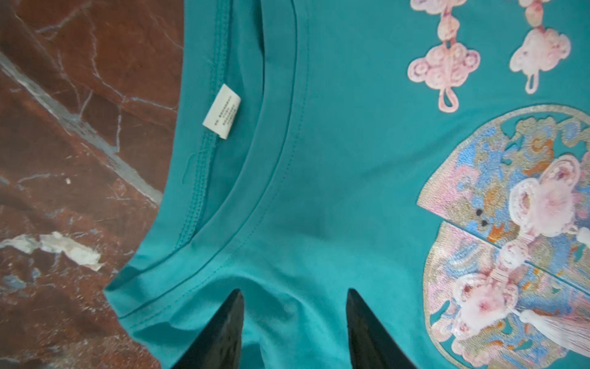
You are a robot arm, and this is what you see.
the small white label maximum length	2 centimeters
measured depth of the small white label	10 centimeters
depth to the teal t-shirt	11 centimeters
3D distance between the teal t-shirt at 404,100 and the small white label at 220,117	9 centimeters
